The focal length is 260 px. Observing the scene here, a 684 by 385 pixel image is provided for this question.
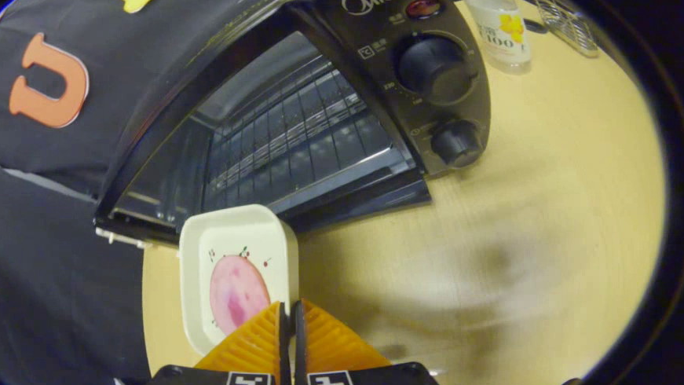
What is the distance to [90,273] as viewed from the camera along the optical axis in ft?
1.841

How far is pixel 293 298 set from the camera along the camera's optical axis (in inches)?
5.35

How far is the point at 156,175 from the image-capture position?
0.830ft

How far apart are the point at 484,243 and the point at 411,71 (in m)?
0.165

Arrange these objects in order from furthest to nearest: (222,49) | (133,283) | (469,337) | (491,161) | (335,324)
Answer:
(133,283) > (491,161) > (469,337) > (335,324) > (222,49)

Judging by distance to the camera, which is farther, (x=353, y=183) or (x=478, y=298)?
(x=353, y=183)

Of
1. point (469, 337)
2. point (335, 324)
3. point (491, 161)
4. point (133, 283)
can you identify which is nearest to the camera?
point (335, 324)

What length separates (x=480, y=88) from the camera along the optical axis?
0.119 m

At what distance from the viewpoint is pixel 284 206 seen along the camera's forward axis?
0.840 ft

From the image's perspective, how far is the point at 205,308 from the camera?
0.592 feet

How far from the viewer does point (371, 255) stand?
23.4cm

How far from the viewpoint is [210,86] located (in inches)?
3.65

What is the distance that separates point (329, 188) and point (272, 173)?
0.285 ft

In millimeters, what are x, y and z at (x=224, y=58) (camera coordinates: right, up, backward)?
(-44, 64, -82)

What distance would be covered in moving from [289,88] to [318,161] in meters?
0.157

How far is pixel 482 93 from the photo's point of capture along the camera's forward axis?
0.404 feet

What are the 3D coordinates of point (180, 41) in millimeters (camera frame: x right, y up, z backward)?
(-294, 356, -341)

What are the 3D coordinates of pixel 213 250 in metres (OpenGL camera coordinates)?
(-0.110, -0.057, -0.193)

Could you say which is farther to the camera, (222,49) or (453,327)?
(453,327)

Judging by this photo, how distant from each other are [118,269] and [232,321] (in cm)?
98.0

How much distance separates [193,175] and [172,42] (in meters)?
0.343

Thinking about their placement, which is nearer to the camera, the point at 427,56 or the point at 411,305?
the point at 427,56

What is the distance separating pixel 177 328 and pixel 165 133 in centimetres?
51.9
